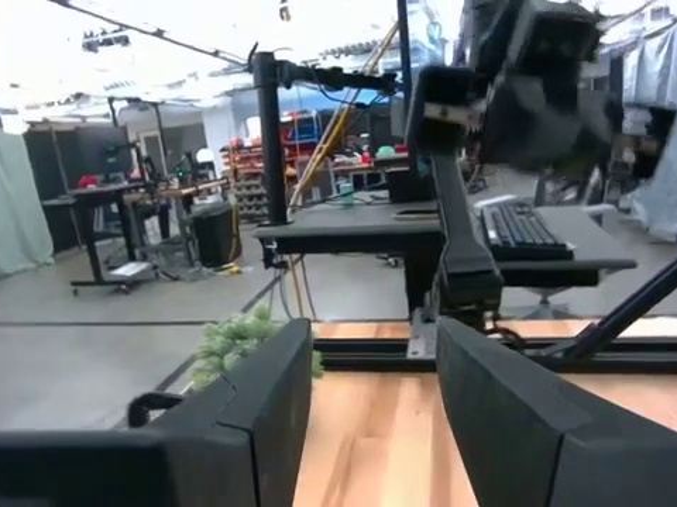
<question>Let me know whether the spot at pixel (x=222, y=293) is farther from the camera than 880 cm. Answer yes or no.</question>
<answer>No</answer>
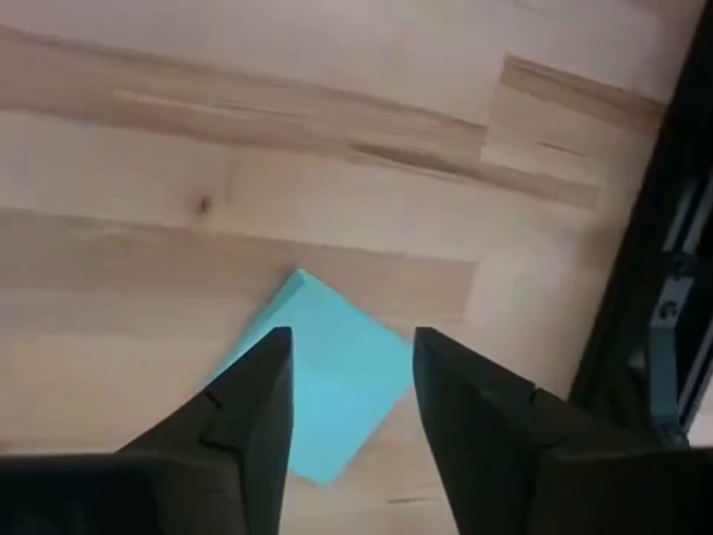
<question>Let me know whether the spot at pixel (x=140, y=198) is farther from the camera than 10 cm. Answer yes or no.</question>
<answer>Yes</answer>
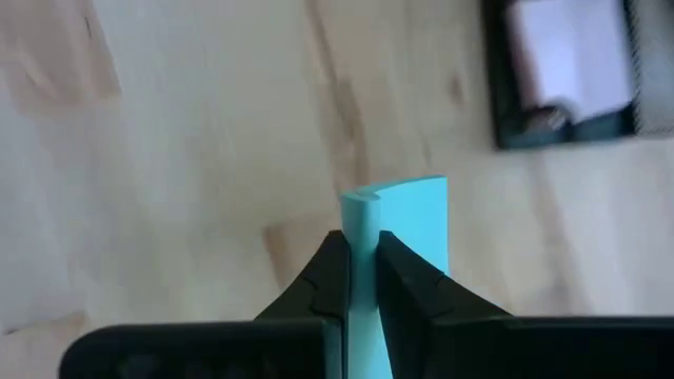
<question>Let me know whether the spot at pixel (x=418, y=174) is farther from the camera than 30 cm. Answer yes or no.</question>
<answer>No</answer>
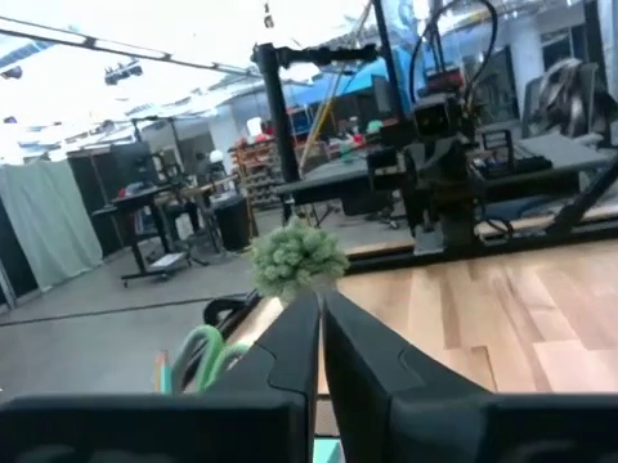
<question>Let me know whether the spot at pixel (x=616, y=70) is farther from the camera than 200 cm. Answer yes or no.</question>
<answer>Yes</answer>
